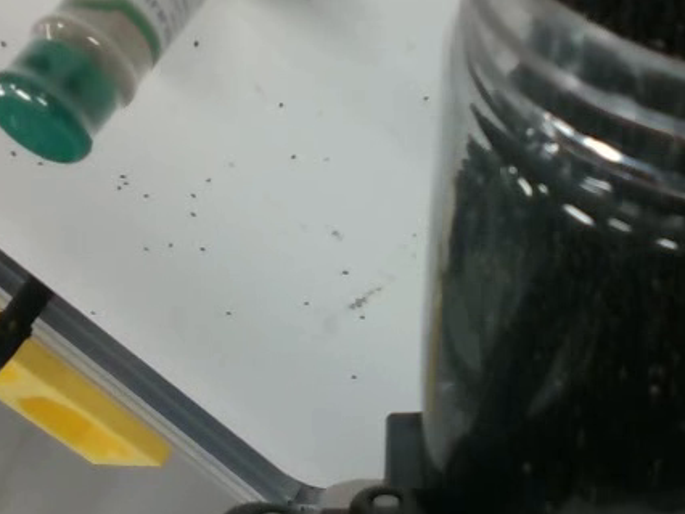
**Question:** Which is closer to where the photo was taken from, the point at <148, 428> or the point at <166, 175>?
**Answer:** the point at <166, 175>

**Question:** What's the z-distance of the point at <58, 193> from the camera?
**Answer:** roughly 588mm

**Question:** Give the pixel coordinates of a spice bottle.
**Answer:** <111, 24>

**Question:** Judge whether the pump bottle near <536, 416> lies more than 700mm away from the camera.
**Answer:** I'd need a view that shows the pump bottle, and this one doesn't.

